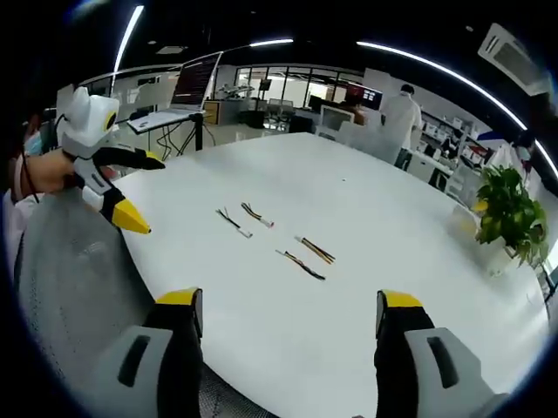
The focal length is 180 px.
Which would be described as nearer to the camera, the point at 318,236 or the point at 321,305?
the point at 321,305

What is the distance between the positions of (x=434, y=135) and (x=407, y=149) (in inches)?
132.27

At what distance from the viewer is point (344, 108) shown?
2247mm

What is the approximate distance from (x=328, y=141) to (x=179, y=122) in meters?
0.903

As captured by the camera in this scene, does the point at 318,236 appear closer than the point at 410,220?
Yes

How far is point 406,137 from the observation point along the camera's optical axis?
212.0 centimetres

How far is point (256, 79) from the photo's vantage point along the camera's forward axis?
493.4cm

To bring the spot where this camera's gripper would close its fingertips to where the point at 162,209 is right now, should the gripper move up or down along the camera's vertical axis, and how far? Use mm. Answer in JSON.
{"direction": "up", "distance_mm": 62}

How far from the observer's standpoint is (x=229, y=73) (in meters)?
4.666

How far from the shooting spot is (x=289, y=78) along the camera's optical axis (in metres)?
4.779

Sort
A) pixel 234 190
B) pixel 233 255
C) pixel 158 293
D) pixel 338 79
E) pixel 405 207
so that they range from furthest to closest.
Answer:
pixel 338 79
pixel 405 207
pixel 234 190
pixel 233 255
pixel 158 293

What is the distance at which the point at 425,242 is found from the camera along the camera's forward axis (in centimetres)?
38.2

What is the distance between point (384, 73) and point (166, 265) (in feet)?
20.331

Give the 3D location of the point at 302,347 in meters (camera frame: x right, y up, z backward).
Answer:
(0.021, -0.158, -0.173)

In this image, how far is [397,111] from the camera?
203.0 centimetres

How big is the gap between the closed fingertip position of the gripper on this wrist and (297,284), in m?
0.132

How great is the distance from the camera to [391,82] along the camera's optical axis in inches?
145.46

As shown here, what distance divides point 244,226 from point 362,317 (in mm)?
249

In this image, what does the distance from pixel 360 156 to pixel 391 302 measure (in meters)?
1.039

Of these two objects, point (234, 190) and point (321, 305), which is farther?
point (234, 190)

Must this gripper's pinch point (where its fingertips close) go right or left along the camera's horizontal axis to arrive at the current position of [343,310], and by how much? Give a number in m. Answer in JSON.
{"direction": "right", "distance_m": 0.071}

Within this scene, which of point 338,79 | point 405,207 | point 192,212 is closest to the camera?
point 192,212

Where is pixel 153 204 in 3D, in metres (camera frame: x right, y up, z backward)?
(-0.292, 0.019, -0.334)

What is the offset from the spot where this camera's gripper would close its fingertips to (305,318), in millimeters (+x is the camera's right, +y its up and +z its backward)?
(15, -80, -80)

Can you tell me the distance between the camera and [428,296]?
24.2cm

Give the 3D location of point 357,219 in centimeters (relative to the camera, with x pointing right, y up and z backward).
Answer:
(17.3, -1.7, -41.3)

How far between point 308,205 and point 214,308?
11.98 inches
